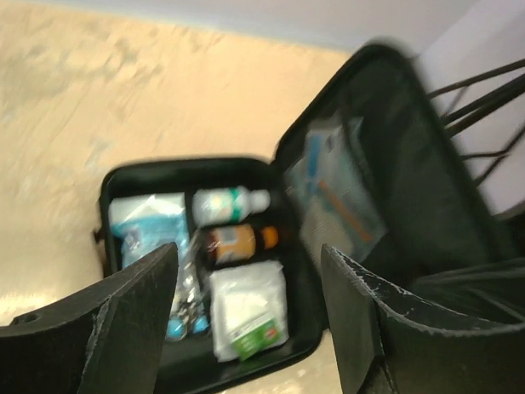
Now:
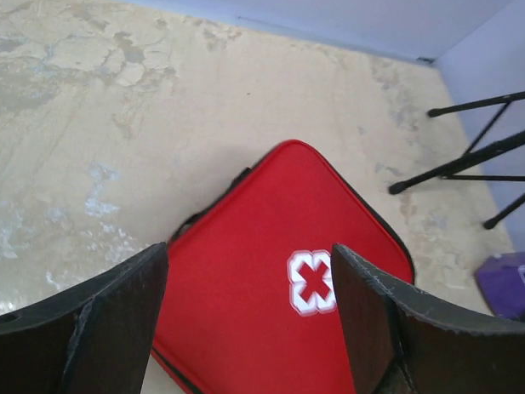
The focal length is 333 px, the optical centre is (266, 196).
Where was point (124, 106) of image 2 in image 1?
[120, 96]
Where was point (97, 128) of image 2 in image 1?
[98, 112]
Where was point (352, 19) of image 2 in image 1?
[325, 21]
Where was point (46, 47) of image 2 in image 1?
[62, 53]
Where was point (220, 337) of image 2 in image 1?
hidden
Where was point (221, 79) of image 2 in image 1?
[202, 75]
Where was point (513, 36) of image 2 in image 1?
[482, 28]
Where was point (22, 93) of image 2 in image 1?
[43, 86]
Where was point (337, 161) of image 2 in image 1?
hidden
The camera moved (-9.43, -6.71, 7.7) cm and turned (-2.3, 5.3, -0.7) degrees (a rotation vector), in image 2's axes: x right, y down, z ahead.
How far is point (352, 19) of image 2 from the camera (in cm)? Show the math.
Same point in image 1: (325, 21)
Lens distortion: small
With the camera's turn undone = (325, 21) rotated by (2.3, -5.3, 0.7) degrees = (297, 6)
Parallax in x = 297 - 352 = -55 px
Pixels from centre = 297 - 266 = 31 px
Depth = (focal length · move right - pixels from centre · move ahead) / parallax = (333 · (-9.43) - 31 · 7.7) / (-55) = (-3140.19 - 238.7) / (-55) = -3378.89 / (-55) = 61.4 cm
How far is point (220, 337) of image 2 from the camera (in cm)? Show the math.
Same point in image 1: hidden, so can't triangulate
Depth by eye ≈ 24.3 cm
